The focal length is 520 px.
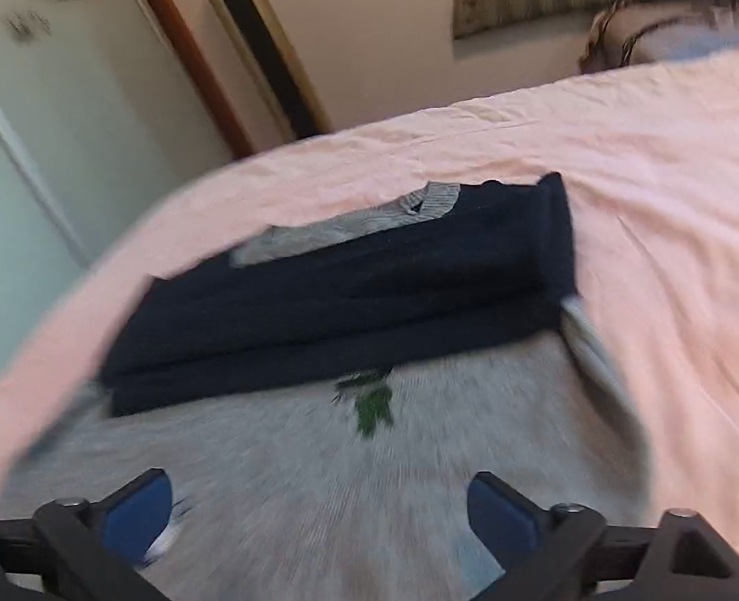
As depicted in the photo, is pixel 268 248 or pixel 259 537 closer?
pixel 259 537

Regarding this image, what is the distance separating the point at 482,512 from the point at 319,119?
4.250 feet

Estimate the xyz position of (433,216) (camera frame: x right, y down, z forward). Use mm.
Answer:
(48, -64, 387)

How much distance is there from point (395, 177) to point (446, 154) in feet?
0.19

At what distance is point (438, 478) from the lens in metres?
0.20

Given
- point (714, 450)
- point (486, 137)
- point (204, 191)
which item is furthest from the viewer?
point (204, 191)

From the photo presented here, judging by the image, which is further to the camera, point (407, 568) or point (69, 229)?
point (69, 229)

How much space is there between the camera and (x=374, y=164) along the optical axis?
1.777 feet

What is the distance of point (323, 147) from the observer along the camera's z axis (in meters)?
0.67

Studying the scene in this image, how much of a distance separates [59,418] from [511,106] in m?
0.55

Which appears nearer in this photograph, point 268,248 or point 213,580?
point 213,580

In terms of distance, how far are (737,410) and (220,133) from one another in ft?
5.29

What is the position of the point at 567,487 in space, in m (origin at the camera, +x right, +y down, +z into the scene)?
(0.075, 0.068, 0.175)

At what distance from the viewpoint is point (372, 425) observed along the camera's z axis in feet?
0.79

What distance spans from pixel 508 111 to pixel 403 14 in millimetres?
884

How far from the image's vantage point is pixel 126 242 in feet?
2.30

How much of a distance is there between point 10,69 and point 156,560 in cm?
109.3

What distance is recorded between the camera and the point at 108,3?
113.9cm

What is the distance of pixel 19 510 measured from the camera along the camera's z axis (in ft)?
0.91

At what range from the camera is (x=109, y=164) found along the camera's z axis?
107.9 centimetres

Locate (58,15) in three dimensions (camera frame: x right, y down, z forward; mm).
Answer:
(-737, -733, 965)

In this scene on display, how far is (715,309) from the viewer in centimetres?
21.8

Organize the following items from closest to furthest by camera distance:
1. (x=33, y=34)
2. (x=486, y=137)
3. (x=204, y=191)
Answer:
1. (x=486, y=137)
2. (x=204, y=191)
3. (x=33, y=34)
